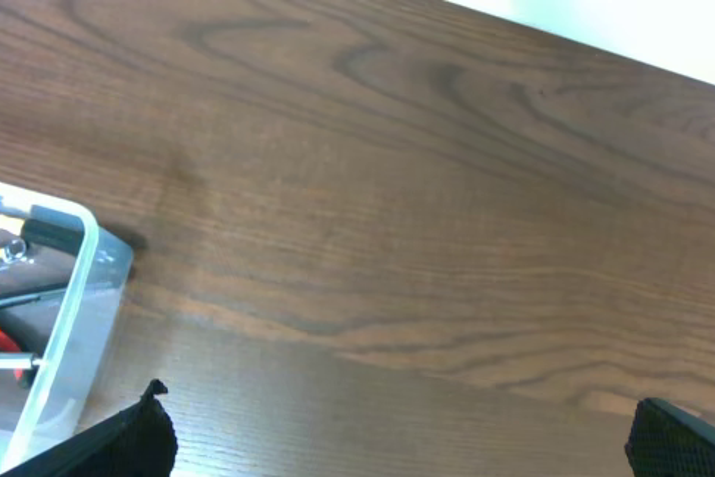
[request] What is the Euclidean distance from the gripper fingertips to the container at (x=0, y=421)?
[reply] Approx. 41.0 cm
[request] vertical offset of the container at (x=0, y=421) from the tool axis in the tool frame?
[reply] Down 18.8 cm
